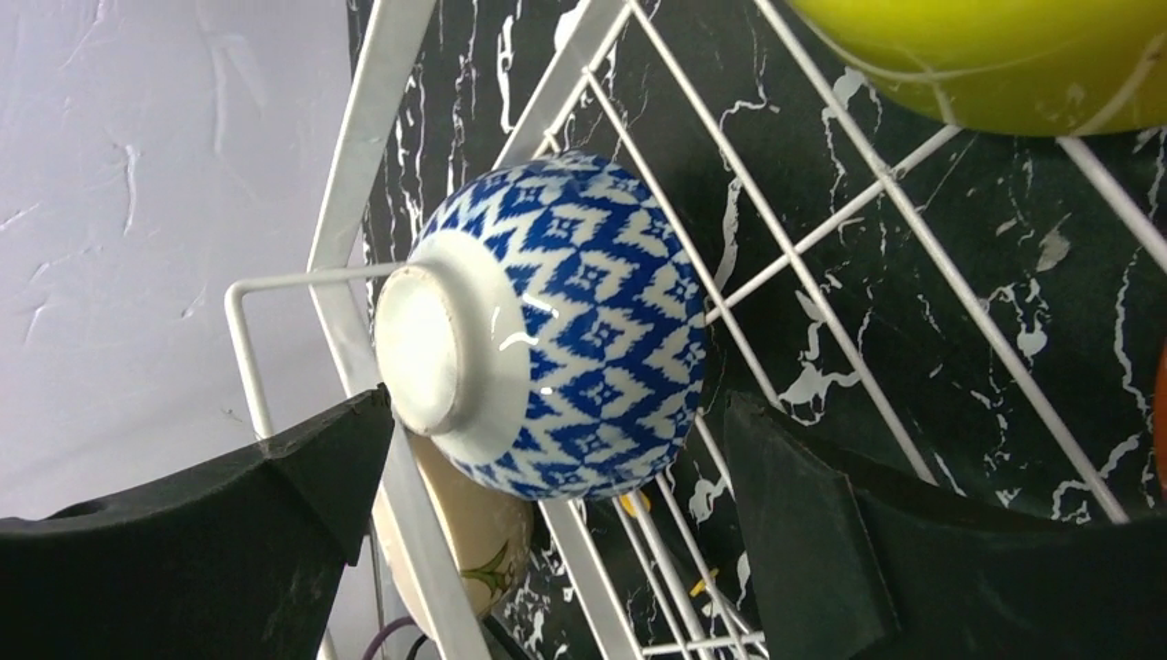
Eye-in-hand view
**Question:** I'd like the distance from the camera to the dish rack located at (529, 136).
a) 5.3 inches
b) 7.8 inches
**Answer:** b) 7.8 inches

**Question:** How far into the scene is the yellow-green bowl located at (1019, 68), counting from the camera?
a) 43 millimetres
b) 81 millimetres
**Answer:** b) 81 millimetres

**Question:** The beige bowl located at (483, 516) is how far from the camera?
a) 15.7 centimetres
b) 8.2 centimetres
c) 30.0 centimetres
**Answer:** c) 30.0 centimetres

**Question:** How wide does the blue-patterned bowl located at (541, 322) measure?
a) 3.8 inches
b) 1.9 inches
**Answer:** a) 3.8 inches

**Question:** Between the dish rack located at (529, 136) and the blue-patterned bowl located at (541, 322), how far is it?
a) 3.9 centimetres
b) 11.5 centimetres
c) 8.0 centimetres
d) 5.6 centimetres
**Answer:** c) 8.0 centimetres

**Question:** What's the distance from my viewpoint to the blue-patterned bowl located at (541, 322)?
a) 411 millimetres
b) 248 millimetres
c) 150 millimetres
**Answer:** c) 150 millimetres

